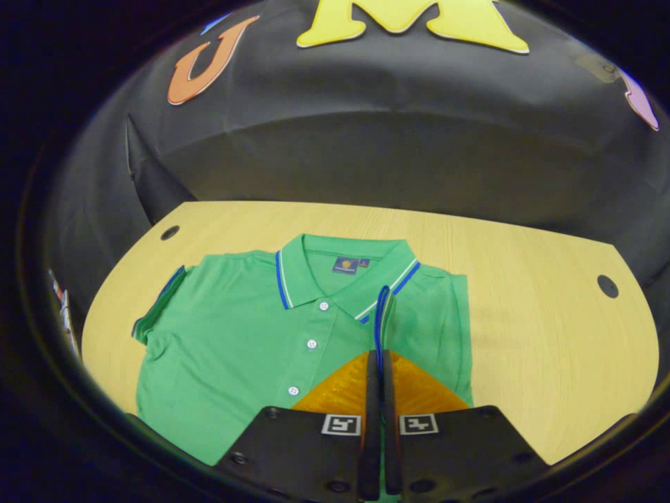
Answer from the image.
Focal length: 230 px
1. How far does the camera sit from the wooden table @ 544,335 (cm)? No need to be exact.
14
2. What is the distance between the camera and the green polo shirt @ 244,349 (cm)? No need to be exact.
19
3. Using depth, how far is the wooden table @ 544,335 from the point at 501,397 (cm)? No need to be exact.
10
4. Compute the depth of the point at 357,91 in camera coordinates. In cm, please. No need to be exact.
24
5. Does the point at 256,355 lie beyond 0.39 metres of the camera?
no
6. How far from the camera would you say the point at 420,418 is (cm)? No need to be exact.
6
